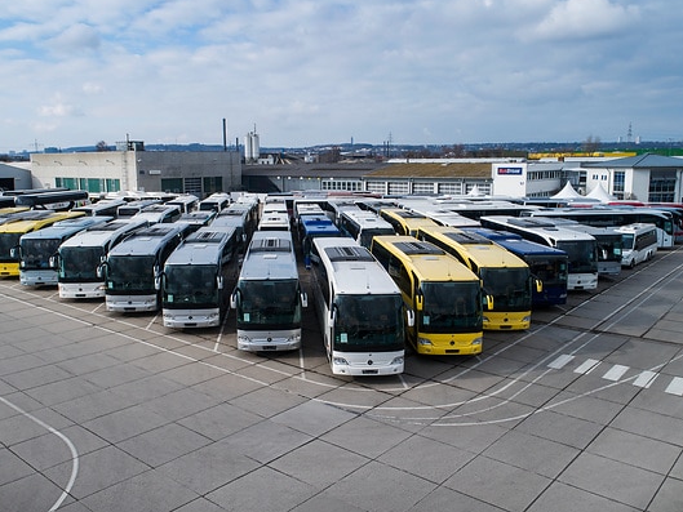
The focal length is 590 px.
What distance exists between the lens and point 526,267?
748 inches

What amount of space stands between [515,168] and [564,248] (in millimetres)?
34620

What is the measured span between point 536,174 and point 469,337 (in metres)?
48.5

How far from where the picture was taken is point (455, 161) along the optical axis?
74.4 metres

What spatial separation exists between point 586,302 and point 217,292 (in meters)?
14.7

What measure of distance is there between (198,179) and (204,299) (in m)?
47.1

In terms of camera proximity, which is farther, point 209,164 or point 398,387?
point 209,164

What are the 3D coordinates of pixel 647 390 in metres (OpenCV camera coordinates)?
(7.51, 3.30, 14.66)

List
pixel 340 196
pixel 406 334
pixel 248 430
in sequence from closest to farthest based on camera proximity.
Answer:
1. pixel 248 430
2. pixel 406 334
3. pixel 340 196

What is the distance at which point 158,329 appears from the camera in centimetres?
1941

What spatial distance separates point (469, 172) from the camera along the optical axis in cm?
6106

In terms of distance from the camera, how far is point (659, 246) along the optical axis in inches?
1523

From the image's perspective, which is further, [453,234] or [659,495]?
[453,234]

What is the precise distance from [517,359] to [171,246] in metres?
13.9

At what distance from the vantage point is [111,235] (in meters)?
23.8

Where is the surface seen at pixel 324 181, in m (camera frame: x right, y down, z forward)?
(-1.93, -8.51, 66.74)

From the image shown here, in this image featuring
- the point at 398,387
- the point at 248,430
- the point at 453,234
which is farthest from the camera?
the point at 453,234

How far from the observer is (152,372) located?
1551 centimetres

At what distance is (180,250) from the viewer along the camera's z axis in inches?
794

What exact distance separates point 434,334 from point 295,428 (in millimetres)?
5303

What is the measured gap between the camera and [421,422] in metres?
12.7

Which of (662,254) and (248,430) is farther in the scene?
(662,254)

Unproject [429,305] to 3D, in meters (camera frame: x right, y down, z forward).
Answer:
(2.38, 1.33, 16.04)
